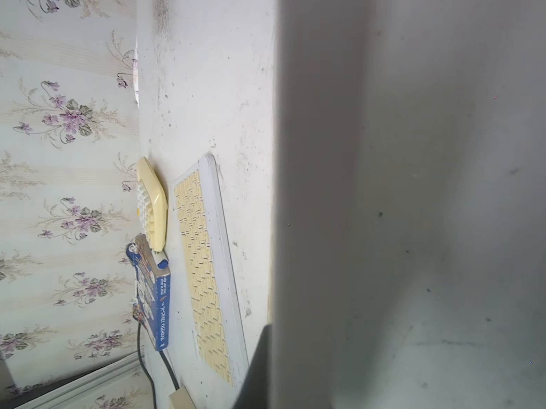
**Question:** Quick one: depth of point (x=442, y=178)? Answer in cm.
**Answer:** 9.4 centimetres, roughly.

**Question:** does point (x=403, y=358) sit further than 7.5 centimetres away from the lens
**Answer:** Yep.

**Question:** point (x=522, y=195) further from lens than point (x=178, y=36)
**Answer:** Nope.

**Question:** Please determine how far apart point (x=522, y=195) and point (x=403, y=358) are. Answer in cm.
**Answer:** Roughly 8.5 centimetres.

